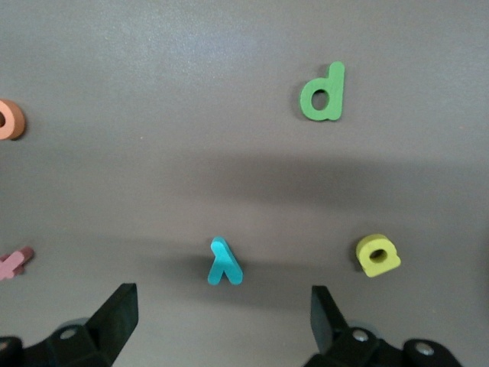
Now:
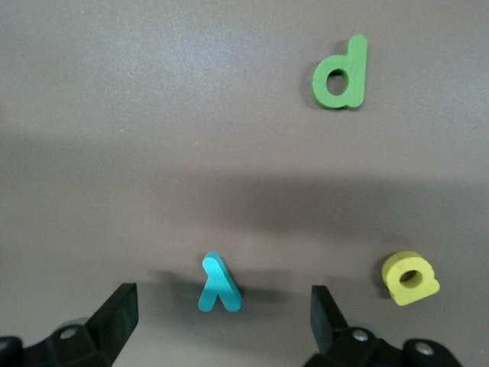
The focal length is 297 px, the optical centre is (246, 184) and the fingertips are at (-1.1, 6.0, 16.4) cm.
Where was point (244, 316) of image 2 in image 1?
[245, 287]
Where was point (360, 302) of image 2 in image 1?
[339, 276]
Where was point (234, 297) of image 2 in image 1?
[237, 272]
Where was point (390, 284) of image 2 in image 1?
[362, 260]
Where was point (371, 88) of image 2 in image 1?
[348, 104]
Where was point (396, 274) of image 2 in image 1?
[366, 252]
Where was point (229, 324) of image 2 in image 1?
[233, 291]
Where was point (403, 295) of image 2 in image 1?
[372, 269]
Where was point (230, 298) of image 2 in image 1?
[234, 273]
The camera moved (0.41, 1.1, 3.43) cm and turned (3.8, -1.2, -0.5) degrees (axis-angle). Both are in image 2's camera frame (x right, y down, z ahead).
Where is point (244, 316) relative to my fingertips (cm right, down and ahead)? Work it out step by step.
Match in image 1: (245, 287)
Lens distortion: small
With the camera's turn undone = (245, 287) rotated by (-3.8, 1.2, 0.5) degrees = (250, 310)
Disparity in x = 250 − 244 = 6 px, too small to triangulate
Depth ≈ 17.2 cm
Right of the camera = (x − centre x) × depth ÷ focal length = (244 − 246) × 17.2 ÷ 297 = -0.1 cm
Down from the camera = (y − centre y) × depth ÷ focal length = (316 − 184) × 17.2 ÷ 297 = 7.6 cm
From the fingertips = (right, down, depth) − fingertips = (-0.1, 7.6, 17.2) − (-1.1, 6.0, 16.4) = (1.0, 1.6, 0.8) cm
Would the fingertips close on that exact spot? no
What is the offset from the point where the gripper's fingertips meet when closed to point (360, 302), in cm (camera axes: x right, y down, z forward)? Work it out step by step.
Match in image 1: (339, 276)
Lens distortion: small
With the camera's turn undone = (339, 276) rotated by (-3.8, 1.2, 0.5) degrees = (347, 300)
Disparity in x = 347 − 360 = -13 px
Pixels from centre = 347 − 246 = 101 px
Depth = (focal length × move right − pixels from centre × move ahead) ÷ disparity = (297 × 0.41 − 101 × 3.43) ÷ (-13) = (121.77 − 346.43) ÷ (-13) = -224.66 ÷ (-13) = 17.3 cm
Right of the camera = (x − centre x) × depth ÷ focal length = (360 − 246) × 17.3 ÷ 297 = 6.6 cm
Down from the camera = (y − centre y) × depth ÷ focal length = (302 − 184) × 17.3 ÷ 297 = 6.9 cm
From the fingertips = (right, down, depth) − fingertips = (6.6, 6.9, 17.3) − (-1.1, 6.0, 16.4) = (7.7, 0.9, 0.9) cm
Would the fingertips close on that exact spot? no
